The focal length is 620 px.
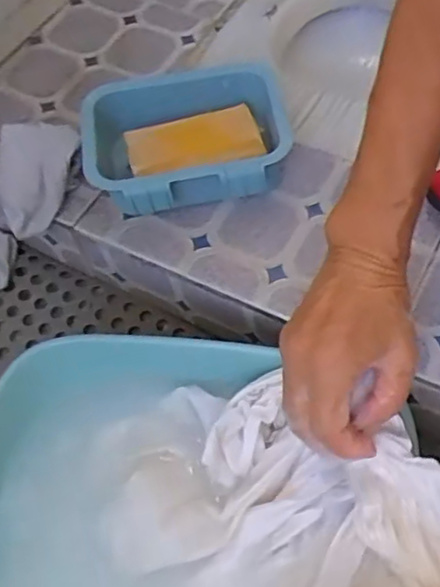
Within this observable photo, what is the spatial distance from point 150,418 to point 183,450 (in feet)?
0.124

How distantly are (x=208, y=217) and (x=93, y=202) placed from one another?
0.359 ft

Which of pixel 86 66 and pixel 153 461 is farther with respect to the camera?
pixel 86 66

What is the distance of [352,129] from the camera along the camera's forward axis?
603mm

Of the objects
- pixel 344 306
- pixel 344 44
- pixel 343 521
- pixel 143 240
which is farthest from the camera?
pixel 344 44

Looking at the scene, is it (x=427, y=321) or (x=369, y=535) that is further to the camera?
(x=427, y=321)

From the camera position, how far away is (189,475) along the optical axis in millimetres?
462

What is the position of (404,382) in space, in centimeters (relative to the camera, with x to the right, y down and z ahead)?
(11.3, 5.4, 36.6)

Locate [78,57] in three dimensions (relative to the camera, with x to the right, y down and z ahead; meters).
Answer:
(-0.146, -0.246, 0.677)

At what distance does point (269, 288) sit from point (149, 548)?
0.723ft

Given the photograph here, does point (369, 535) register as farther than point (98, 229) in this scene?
No

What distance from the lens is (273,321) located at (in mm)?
512

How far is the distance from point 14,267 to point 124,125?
181 millimetres

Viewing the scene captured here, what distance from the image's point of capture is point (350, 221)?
0.380 m

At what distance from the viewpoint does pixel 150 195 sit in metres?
0.516

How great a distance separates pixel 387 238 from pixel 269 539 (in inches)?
8.67

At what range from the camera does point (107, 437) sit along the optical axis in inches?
18.95

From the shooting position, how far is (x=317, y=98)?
2.089 ft

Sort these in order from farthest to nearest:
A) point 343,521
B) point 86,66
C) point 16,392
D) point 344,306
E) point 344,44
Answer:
point 344,44
point 86,66
point 16,392
point 343,521
point 344,306

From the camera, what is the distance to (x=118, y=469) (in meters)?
0.471

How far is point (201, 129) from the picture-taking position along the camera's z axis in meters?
0.572

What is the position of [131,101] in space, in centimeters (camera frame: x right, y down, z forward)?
(-7.8, -17.2, 57.7)

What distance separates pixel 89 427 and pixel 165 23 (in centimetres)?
45.7
